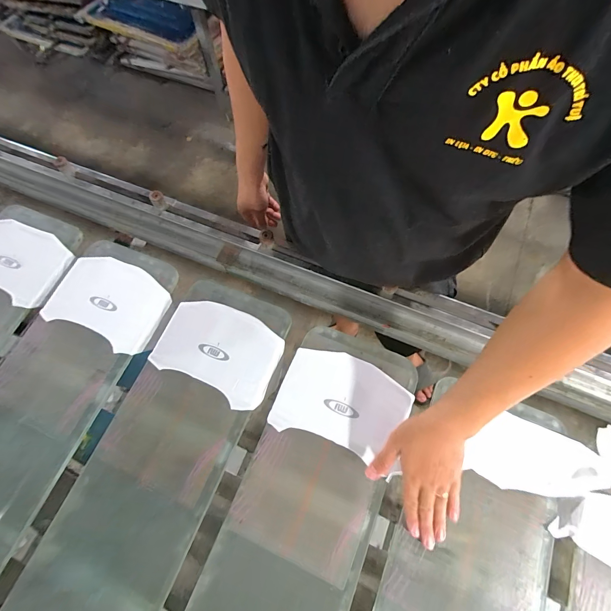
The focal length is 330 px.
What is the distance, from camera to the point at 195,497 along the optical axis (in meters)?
0.478

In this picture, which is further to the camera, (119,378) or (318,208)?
(119,378)

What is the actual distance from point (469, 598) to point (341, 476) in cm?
21.6

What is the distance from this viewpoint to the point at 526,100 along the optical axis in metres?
0.178

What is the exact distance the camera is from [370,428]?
0.501 m

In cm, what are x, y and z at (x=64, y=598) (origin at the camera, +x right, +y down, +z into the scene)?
(-32.1, 39.1, 43.4)

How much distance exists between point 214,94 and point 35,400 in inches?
70.65

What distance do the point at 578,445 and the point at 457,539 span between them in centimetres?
22.7

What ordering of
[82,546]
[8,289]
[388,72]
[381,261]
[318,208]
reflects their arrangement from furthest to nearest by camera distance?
1. [8,289]
2. [82,546]
3. [381,261]
4. [318,208]
5. [388,72]

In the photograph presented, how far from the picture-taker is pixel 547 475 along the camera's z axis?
0.470 m

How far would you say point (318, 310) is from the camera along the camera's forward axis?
1.401 m

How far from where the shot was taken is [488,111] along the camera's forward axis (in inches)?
7.46

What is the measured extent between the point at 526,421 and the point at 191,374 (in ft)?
1.733

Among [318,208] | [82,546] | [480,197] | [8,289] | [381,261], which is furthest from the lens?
[8,289]

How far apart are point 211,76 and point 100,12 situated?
65.7cm

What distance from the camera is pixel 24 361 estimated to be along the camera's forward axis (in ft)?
1.802

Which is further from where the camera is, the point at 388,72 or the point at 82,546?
the point at 82,546

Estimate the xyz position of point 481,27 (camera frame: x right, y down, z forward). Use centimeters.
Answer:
(8.4, -13.2, 15.5)

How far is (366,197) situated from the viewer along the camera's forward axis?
305mm

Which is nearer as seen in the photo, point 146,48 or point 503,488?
point 503,488

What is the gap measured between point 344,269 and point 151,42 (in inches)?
75.51

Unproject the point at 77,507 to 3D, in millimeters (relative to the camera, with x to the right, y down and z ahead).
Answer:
(-328, 291, 469)

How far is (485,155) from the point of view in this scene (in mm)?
215
